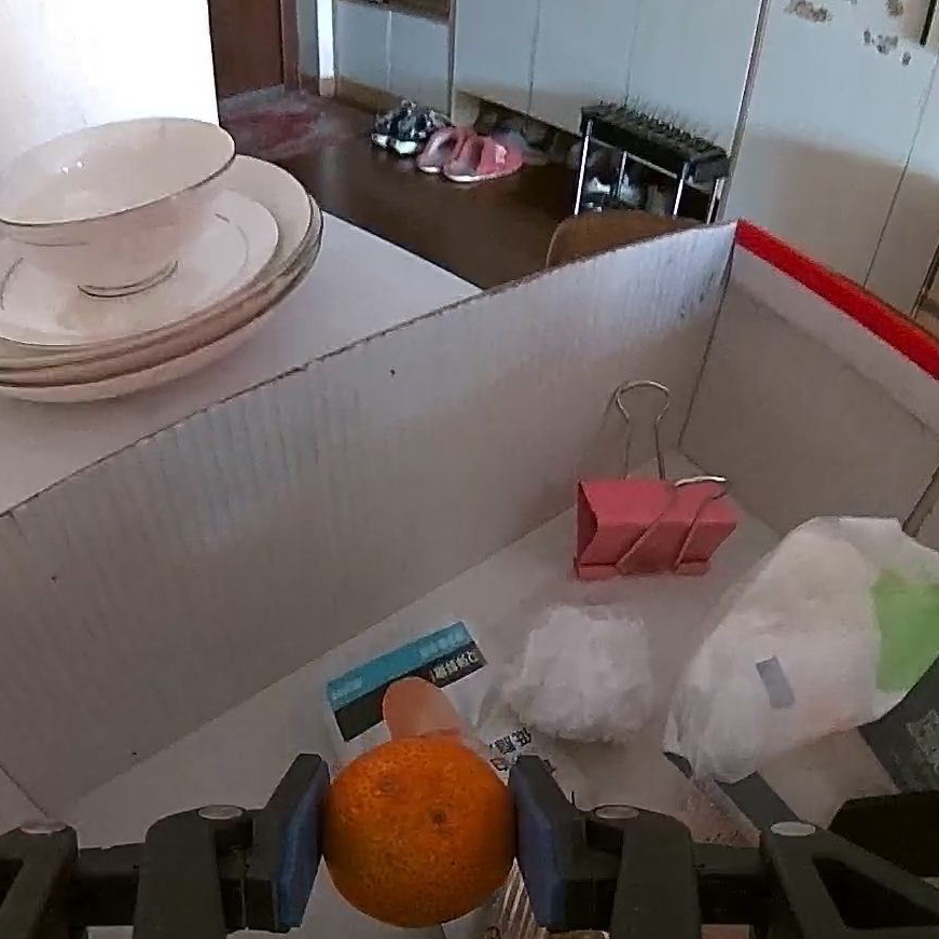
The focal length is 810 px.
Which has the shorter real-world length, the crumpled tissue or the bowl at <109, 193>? The crumpled tissue
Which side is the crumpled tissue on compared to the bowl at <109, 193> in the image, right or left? Right
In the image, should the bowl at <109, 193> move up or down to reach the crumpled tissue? Down
